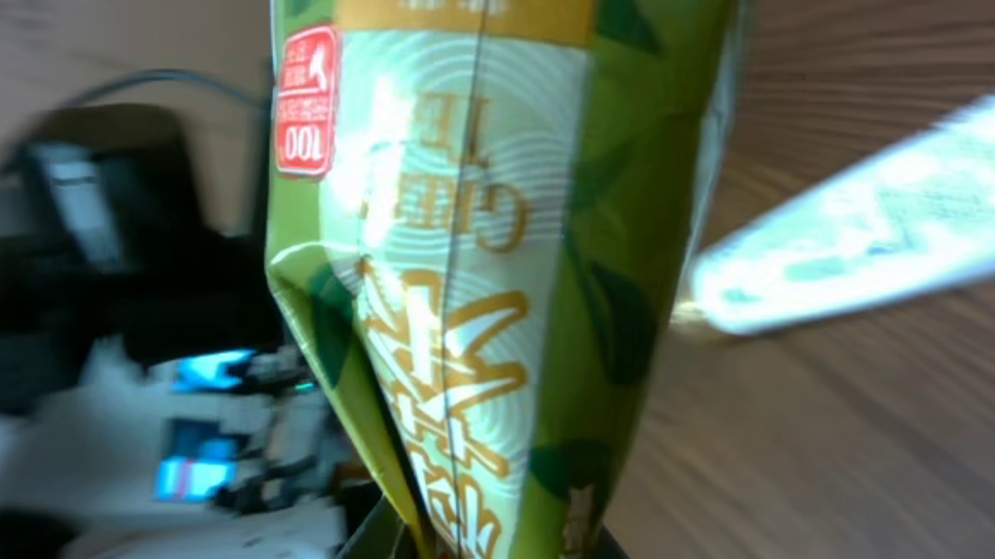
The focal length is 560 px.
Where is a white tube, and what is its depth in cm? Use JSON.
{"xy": [918, 225], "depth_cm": 22.0}
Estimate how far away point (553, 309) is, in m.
0.060
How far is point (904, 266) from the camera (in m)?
0.224
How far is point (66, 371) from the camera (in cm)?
26.9
